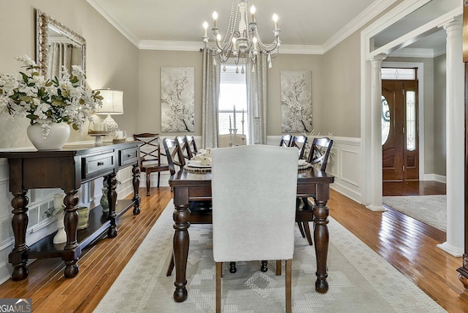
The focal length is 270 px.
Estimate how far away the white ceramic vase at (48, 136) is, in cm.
197.9
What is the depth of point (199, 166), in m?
2.059
